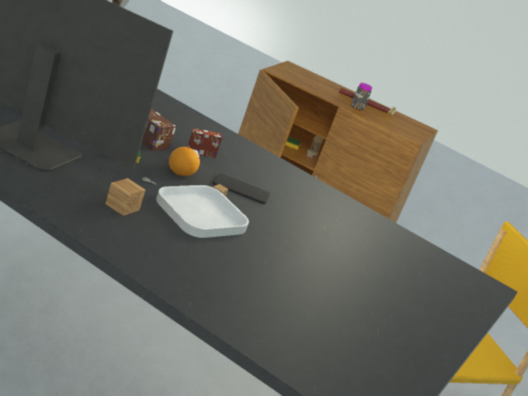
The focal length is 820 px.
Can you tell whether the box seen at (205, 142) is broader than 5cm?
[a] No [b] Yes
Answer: b
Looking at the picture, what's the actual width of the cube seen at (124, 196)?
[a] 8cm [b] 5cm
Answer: a
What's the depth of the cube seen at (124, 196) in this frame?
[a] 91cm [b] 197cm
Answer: b
